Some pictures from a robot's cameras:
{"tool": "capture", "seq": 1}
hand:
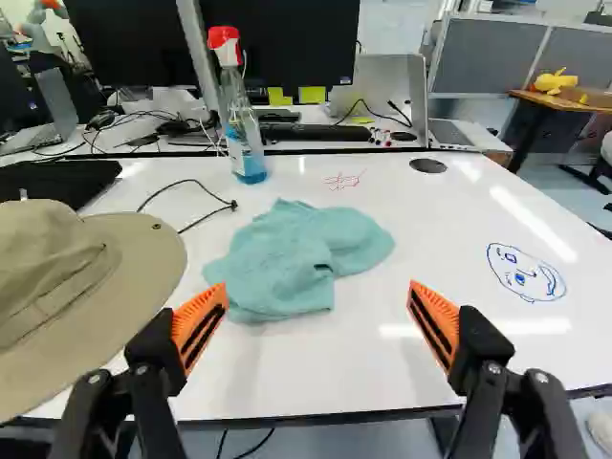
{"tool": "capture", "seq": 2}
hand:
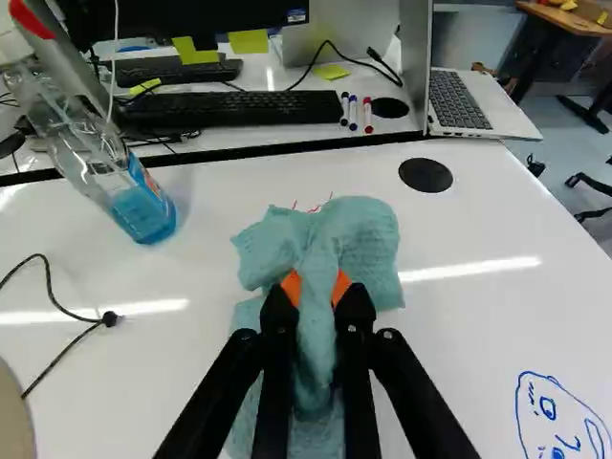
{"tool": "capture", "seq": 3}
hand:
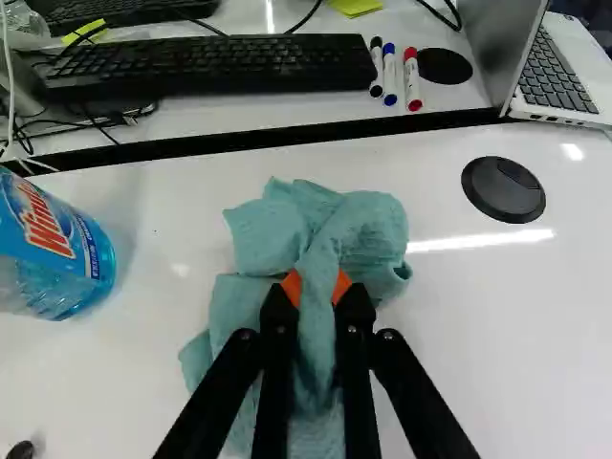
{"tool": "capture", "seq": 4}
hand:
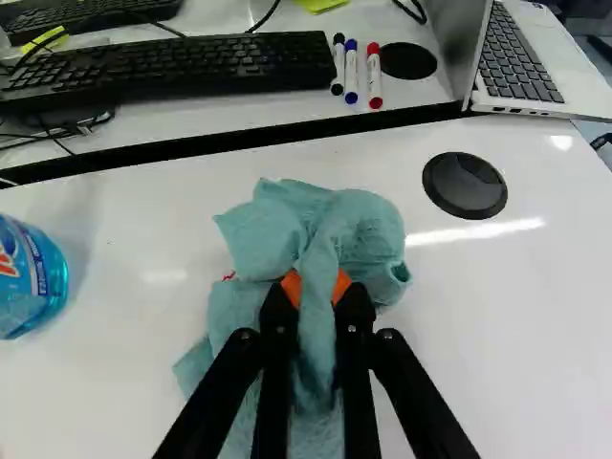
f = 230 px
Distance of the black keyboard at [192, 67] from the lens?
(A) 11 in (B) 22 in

A

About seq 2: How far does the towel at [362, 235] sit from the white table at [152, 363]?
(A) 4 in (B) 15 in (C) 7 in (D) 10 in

D

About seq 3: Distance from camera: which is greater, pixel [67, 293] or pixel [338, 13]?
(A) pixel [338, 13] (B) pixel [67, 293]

A

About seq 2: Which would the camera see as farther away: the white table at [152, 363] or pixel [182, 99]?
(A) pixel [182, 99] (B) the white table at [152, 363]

A

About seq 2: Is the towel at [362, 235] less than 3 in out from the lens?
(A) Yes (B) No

B

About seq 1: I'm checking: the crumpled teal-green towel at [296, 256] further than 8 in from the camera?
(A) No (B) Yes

B

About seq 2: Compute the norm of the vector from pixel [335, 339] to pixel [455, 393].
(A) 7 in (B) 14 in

A

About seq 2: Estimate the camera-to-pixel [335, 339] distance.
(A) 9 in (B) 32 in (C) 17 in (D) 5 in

D

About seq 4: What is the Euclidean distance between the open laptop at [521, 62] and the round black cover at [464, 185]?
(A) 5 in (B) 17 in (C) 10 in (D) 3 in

C

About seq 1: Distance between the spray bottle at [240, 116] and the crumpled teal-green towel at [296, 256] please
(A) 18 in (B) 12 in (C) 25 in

B

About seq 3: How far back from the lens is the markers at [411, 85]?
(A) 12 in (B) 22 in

A

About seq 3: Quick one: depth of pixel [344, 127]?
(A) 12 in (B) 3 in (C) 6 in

A

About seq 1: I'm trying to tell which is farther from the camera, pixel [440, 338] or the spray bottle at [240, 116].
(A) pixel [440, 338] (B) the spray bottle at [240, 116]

B

